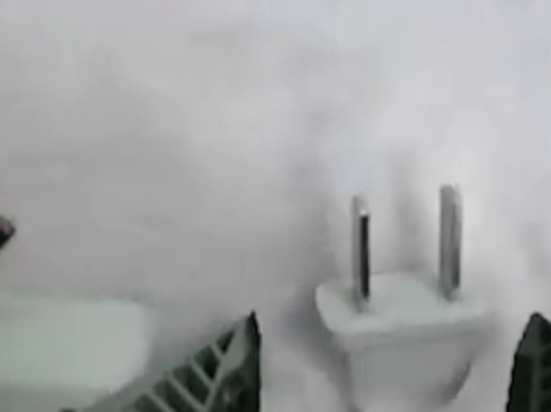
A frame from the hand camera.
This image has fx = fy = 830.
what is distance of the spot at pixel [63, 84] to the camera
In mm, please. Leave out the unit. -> 120
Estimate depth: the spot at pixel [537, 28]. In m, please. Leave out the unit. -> 0.120
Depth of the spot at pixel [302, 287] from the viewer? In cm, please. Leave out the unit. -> 13.0
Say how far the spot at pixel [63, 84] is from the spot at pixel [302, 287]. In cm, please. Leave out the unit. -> 4.7
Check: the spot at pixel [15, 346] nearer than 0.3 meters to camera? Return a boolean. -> true
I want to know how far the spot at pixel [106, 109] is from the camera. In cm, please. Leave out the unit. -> 12.1
